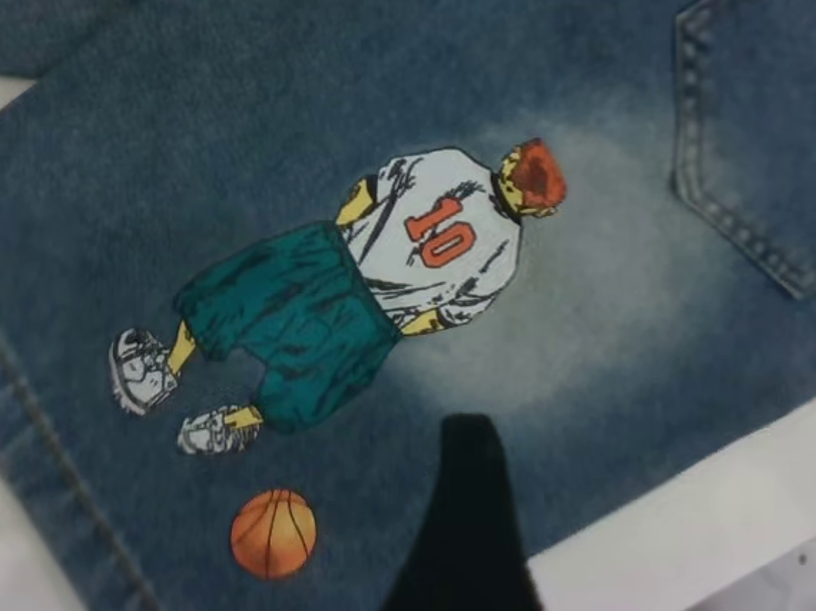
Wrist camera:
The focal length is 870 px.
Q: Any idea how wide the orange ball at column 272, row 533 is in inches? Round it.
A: Approx. 1 in
